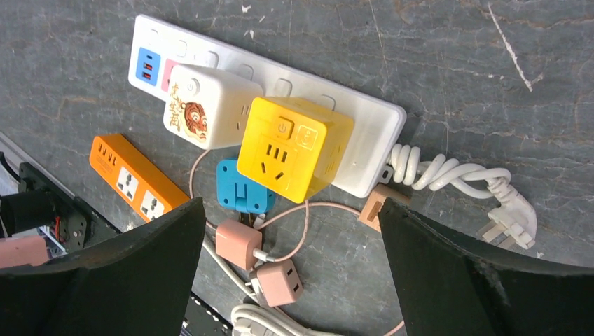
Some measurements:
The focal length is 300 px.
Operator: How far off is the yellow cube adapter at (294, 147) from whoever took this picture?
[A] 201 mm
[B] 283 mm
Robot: A
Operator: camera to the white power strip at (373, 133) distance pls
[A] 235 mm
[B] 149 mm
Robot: A
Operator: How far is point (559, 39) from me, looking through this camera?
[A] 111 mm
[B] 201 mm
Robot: B
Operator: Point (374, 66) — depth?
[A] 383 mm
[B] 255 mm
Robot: B
